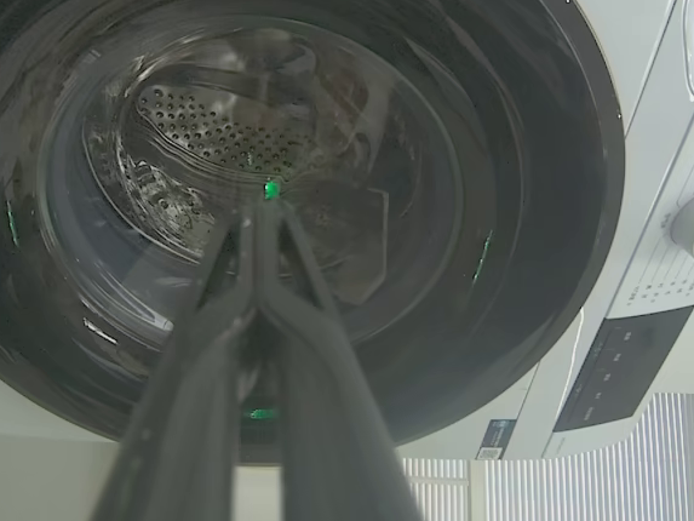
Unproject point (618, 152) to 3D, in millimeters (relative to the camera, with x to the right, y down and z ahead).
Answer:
(171, -70, 392)

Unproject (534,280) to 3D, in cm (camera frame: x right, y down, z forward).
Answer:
(13.4, 1.3, 45.2)

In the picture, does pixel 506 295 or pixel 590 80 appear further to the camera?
pixel 506 295

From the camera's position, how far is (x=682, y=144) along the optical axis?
1.498 ft

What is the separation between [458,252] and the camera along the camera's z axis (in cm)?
44.8

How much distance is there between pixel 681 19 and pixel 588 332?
28.8 centimetres

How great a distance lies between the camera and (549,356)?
590mm

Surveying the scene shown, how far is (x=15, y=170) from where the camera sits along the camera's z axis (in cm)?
36.5

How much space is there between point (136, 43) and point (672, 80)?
355mm

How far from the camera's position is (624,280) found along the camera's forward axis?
0.54 m

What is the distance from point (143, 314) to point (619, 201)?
0.38 m

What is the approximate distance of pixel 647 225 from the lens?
50.4cm

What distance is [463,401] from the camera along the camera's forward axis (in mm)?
508

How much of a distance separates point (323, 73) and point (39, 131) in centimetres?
18.7

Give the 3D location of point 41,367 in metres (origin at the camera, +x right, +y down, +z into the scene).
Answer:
(-0.240, 0.086, 0.457)

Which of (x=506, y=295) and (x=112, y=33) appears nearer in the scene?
(x=112, y=33)

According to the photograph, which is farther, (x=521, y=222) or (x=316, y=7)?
(x=521, y=222)

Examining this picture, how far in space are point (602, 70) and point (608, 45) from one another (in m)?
0.04

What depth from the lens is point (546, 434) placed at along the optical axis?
67.4cm

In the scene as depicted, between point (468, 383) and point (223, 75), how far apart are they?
30.3 cm

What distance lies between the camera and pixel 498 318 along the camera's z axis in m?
0.47
